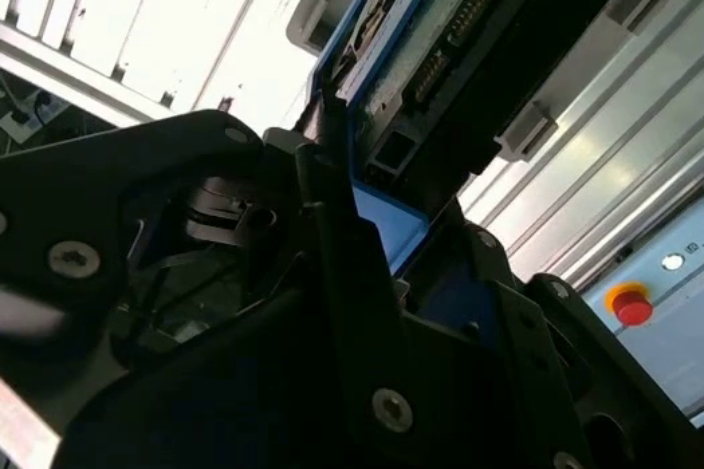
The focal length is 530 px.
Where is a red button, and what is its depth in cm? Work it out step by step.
Location: (633, 310)
Opposite edges: (619, 293), (643, 322)
Span in the image = sqrt((643 - 619)**2 + (322 - 293)**2) = 38 px
Real span ~ 3.0 cm
Distance = focal length * real span / span in the image = 530 * 3.0 / 38 = 41.8 cm
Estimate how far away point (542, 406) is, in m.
0.077
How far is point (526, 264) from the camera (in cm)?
48.7
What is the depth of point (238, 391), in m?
0.066
